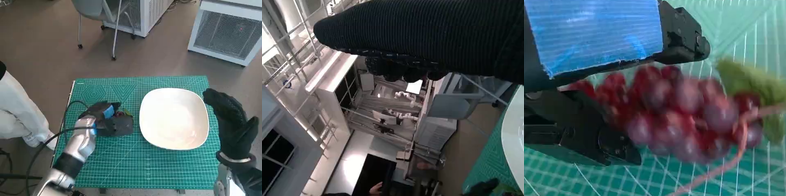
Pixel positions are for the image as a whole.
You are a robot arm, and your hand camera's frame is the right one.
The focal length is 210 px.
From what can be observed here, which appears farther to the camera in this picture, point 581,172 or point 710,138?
point 581,172

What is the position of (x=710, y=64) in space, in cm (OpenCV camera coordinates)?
(5.3, -3.2, 20.1)

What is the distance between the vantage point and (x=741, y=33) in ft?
0.71

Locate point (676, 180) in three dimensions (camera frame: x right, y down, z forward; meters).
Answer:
(0.014, 0.055, 0.140)

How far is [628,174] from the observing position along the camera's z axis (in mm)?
151

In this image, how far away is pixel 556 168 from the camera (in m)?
0.17

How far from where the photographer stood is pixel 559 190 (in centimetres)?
15.6

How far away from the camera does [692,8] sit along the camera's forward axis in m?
0.27

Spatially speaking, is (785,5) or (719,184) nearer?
(719,184)

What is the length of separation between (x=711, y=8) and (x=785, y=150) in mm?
193

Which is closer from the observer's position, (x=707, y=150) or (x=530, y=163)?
(x=707, y=150)

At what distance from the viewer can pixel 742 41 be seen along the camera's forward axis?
21.0cm

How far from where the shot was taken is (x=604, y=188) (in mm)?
149

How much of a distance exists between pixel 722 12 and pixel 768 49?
0.274 feet

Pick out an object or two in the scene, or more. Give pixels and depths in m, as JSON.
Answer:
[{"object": "grapes", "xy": [677, 118], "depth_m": 0.099}]

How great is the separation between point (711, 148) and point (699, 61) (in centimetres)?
12.0

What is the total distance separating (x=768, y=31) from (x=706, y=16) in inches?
2.92

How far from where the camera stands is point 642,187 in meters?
0.14
